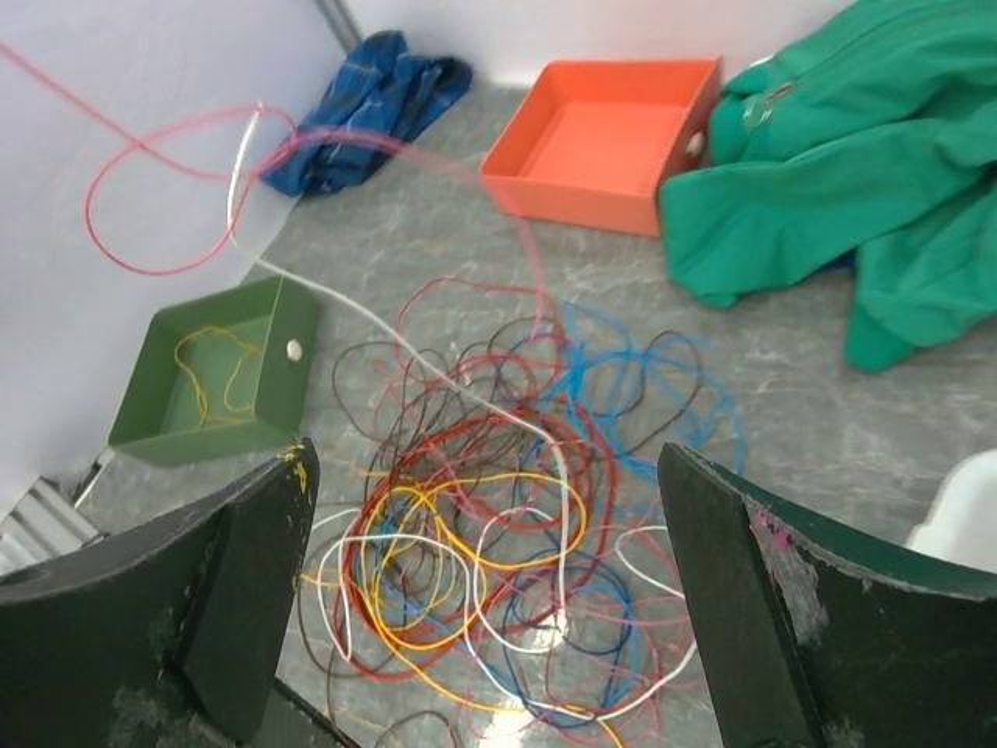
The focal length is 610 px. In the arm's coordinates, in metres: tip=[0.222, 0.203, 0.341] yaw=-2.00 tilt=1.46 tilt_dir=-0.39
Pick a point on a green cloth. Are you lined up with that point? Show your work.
Green cloth: pixel (852, 141)
Where the gripper would land if lowered straight down: (665, 660)
Error right in the picture: about 0.196 m
Error up in the picture: about 0.305 m
Picture right, in the arm's axes = (cos(yaw), sin(yaw)) = (cos(-2.00), sin(-2.00)) = (-0.416, -0.909)
Picture up, in the arm's axes = (-sin(yaw), cos(yaw)) = (0.909, -0.416)
Move = error right * picture right + error up * picture up = 0.196 * (-0.416, -0.909) + 0.305 * (0.909, -0.416) = (0.196, -0.305) m
Target = tip + move = (0.222, 0.203) + (0.196, -0.305) = (0.418, -0.102) m
Length of the move = sqrt(0.196^2 + (-0.305)^2) = 0.363 m
Lined up (within 0.02 m)? 0.363 >= 0.02, so no
